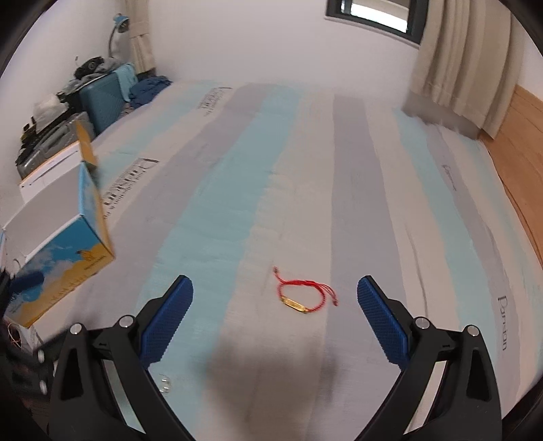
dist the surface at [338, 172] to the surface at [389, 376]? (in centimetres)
47.1 cm
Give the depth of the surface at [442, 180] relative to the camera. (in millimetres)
560 mm
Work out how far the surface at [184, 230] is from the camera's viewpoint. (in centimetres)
36.1 cm
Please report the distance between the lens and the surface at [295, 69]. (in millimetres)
834 mm
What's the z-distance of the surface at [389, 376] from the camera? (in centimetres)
20.8 cm
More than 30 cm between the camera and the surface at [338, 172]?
Yes
